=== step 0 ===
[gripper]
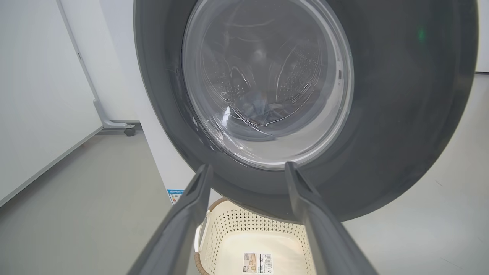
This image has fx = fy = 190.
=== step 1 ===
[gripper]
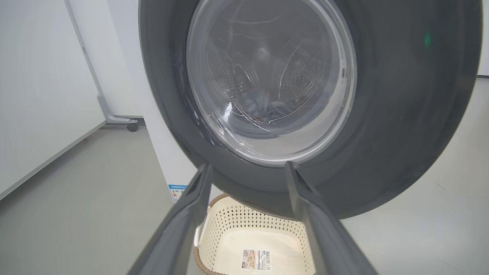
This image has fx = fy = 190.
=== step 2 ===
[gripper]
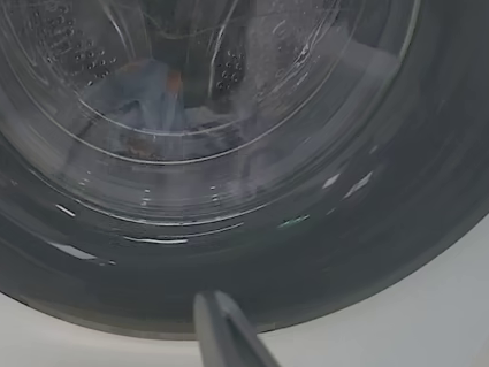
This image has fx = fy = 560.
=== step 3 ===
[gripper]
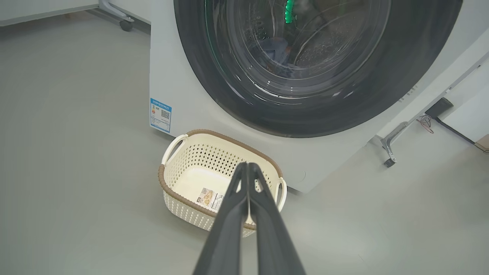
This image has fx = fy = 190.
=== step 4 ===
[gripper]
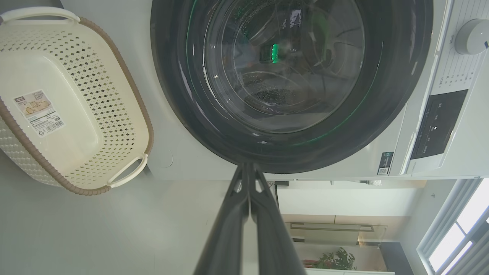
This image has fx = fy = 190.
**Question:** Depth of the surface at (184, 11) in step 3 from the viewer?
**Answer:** I'd estimate 0.306 metres.

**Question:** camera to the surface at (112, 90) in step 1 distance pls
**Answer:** About 0.881 metres from the camera.

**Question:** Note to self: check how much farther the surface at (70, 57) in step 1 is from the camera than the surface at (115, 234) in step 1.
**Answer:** by 0.239 metres

